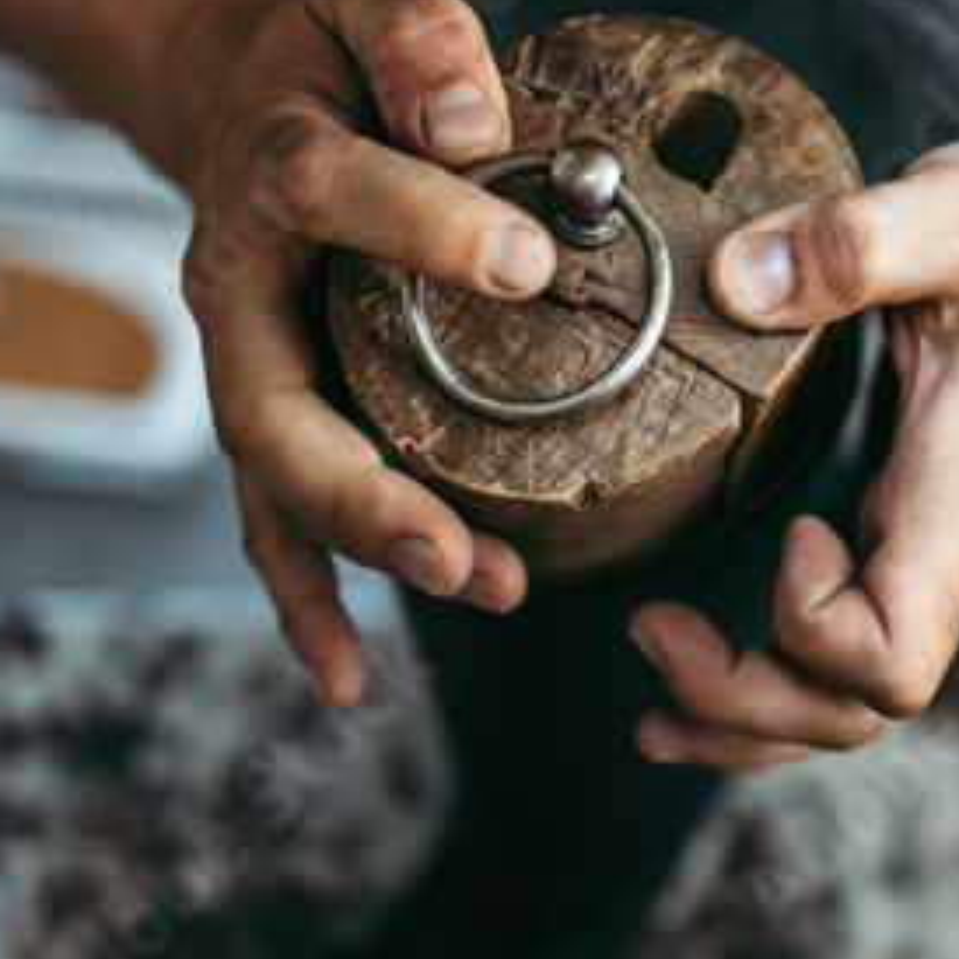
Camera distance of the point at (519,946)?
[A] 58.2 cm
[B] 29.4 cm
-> [A]
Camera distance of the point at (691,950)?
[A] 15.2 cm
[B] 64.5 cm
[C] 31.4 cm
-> [B]
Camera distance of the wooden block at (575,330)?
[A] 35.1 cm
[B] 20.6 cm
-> [A]
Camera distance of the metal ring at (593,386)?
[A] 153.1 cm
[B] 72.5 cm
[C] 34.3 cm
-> [C]
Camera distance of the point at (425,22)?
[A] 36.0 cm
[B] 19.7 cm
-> [A]
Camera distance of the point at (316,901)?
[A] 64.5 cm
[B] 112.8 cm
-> [A]
